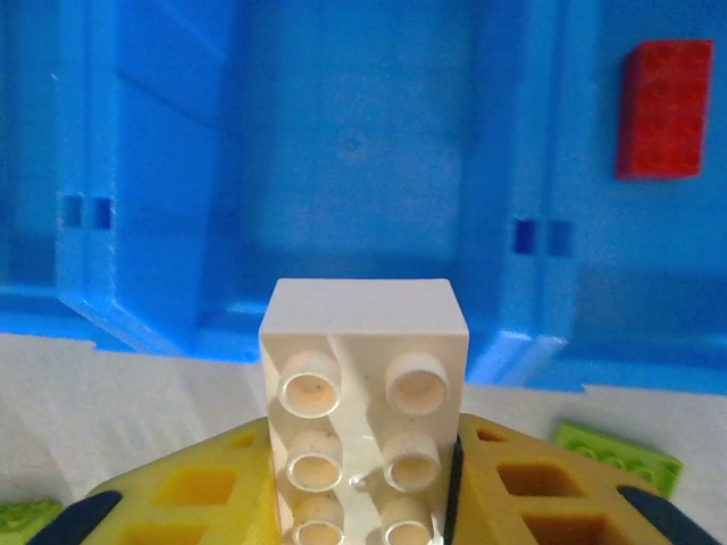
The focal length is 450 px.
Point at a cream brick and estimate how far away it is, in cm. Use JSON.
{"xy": [364, 387], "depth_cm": 7.1}
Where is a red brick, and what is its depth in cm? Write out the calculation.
Location: (665, 108)
Edges: (658, 178), (668, 40)
Size in pixels = √((668 - 658)² + (178 - 40)²) = 138 px
True size ≈ 6.3 cm
Distance from the camera = focal length · true size / size in pixels = 450 · 6.3 / 138 = 20.5 cm
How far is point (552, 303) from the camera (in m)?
0.139
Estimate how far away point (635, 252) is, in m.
0.238
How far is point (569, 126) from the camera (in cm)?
13.3
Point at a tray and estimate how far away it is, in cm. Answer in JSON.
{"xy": [353, 149], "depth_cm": 25.0}
